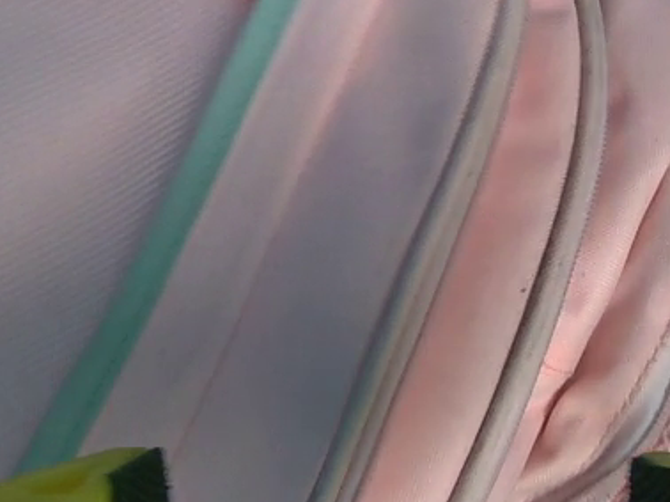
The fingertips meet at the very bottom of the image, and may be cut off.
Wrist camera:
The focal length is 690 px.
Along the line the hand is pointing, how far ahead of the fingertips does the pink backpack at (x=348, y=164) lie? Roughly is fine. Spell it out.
Seven centimetres.
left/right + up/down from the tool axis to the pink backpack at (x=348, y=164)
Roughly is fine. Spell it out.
Left one centimetre, then up two centimetres.
